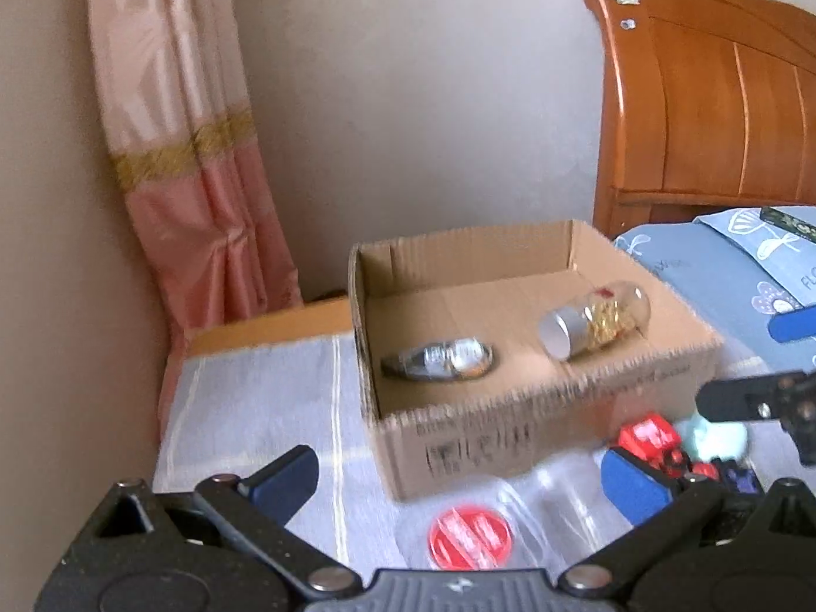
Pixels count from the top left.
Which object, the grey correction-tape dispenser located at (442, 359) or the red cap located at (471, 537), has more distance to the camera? the grey correction-tape dispenser
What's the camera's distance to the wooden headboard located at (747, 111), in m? roughly 0.76 meters
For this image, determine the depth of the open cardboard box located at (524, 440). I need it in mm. roughly 264 millimeters
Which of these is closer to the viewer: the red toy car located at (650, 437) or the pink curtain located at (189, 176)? the red toy car
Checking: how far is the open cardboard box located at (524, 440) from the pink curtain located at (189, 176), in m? roughly 0.56 meters
